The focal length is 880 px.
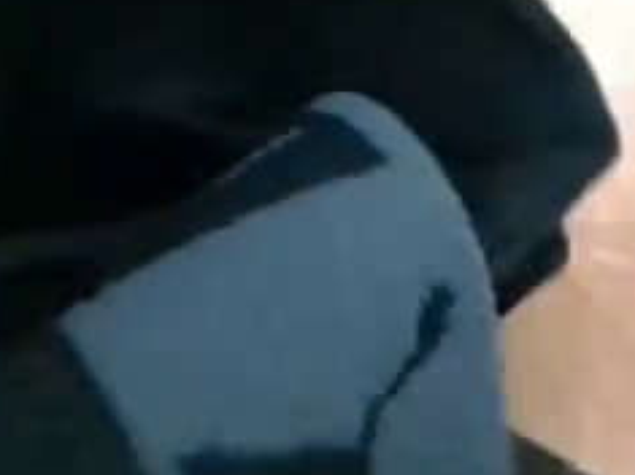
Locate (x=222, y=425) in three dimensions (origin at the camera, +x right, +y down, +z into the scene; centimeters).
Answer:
(-0.6, 1.2, 5.5)

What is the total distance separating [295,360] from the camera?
0.191 feet

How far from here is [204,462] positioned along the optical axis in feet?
0.177

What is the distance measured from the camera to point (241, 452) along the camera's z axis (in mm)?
55

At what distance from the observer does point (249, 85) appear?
8.3 centimetres

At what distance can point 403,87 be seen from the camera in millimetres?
86

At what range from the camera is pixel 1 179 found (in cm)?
7.8

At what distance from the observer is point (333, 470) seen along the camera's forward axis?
0.059m

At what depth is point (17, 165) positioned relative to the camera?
0.258ft

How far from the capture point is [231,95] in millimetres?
83
